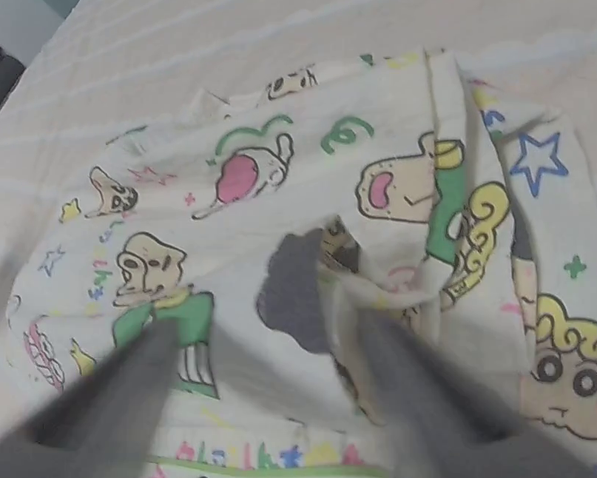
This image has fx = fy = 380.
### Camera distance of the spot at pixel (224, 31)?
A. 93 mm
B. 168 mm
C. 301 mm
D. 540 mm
C

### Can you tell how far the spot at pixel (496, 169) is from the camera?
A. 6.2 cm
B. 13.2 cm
B

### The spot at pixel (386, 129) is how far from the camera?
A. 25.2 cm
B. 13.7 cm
B

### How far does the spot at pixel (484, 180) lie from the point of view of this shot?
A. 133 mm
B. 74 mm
A

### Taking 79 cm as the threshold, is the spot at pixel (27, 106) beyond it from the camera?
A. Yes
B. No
B

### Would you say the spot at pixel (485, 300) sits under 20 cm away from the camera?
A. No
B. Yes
B

